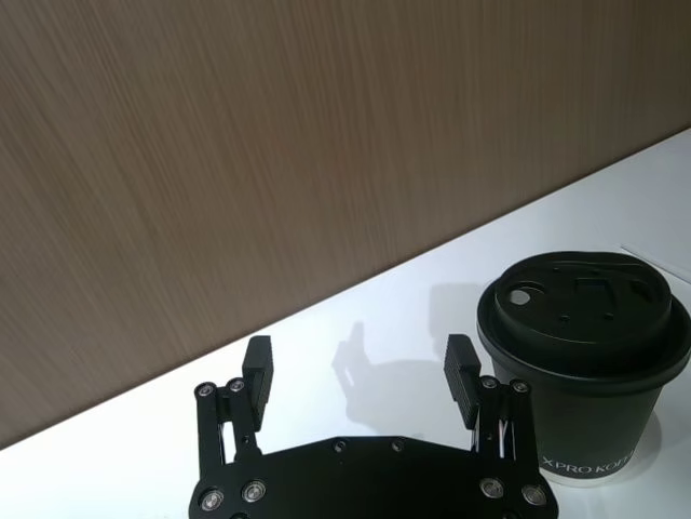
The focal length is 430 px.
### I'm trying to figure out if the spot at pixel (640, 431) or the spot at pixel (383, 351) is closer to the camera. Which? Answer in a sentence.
Weighing the spot at pixel (640, 431) against the spot at pixel (383, 351) for camera distance, the nearer is the spot at pixel (640, 431).

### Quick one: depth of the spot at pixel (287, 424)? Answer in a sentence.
In this image, the depth of the spot at pixel (287, 424) is roughly 30.1 centimeters.

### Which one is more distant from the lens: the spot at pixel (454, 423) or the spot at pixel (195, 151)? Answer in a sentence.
As for the spot at pixel (454, 423) and the spot at pixel (195, 151), the farther away is the spot at pixel (195, 151).

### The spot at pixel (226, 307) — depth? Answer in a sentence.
From where the picture was taken, the spot at pixel (226, 307) is about 38.7 centimeters away.

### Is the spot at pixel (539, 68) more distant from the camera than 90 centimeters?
no

